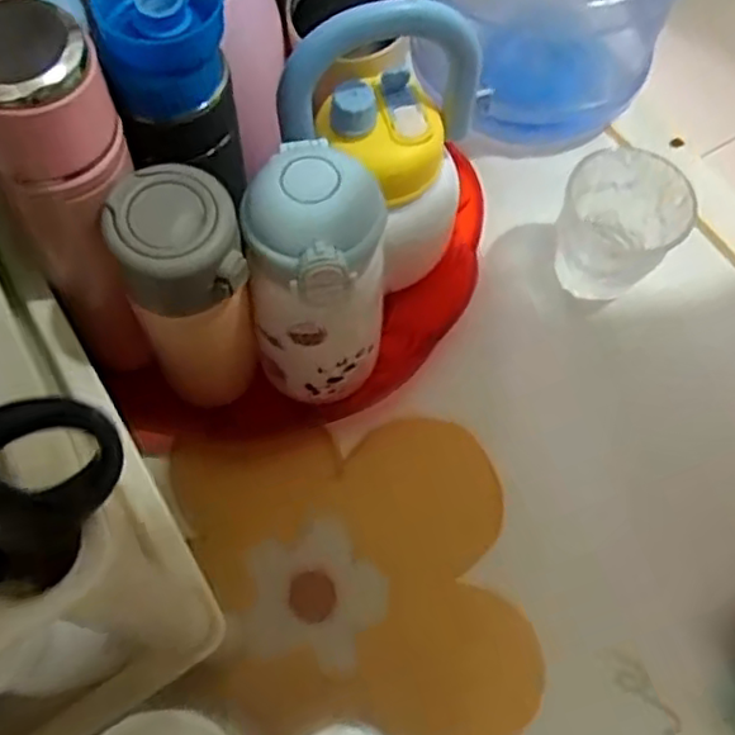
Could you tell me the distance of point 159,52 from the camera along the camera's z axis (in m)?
0.334

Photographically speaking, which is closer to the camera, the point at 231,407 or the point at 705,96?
the point at 231,407

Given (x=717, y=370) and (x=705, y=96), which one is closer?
(x=717, y=370)

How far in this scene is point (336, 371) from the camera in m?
0.461

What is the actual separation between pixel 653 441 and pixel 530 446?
8.0 centimetres

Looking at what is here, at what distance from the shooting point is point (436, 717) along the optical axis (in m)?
0.444

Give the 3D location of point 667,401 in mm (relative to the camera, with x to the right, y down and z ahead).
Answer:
(203, 22, 519)

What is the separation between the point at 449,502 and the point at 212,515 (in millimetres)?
154

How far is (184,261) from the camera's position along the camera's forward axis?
338mm

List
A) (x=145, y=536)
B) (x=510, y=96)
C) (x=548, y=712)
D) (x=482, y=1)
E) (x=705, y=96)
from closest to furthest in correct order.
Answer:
(x=145, y=536), (x=548, y=712), (x=510, y=96), (x=482, y=1), (x=705, y=96)

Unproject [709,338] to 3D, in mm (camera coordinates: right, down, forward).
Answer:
(237, -20, 530)

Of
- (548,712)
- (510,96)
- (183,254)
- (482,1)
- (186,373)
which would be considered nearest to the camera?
(183,254)

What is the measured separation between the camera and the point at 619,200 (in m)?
0.540

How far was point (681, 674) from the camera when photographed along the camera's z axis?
17.75 inches

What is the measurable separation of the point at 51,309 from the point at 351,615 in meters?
0.253

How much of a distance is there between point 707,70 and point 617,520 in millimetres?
996

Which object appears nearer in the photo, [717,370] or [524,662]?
[524,662]

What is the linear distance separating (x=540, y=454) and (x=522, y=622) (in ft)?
0.364

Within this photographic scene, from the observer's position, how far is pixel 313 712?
17.29 inches

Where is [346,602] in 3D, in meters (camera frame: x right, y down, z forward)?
(-0.013, 0.145, 0.471)

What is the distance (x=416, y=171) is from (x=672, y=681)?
13.12 inches

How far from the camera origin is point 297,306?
0.391m

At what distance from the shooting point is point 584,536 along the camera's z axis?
0.492m
